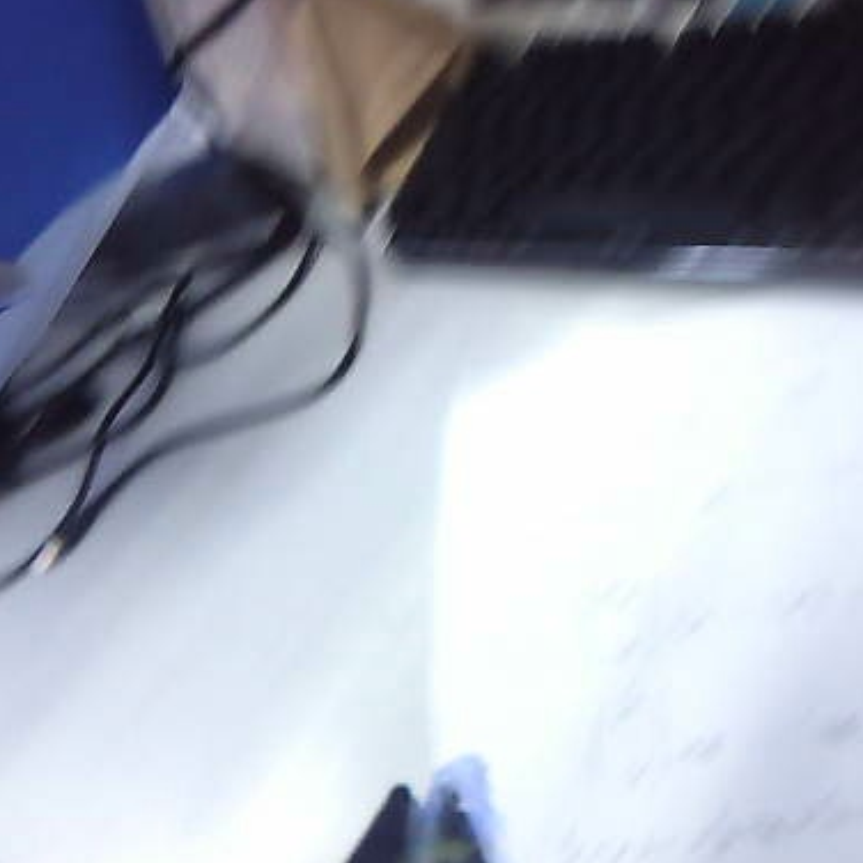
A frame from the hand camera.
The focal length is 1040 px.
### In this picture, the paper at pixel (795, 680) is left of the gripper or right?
right

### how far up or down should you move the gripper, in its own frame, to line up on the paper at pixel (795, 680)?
down: 155 mm

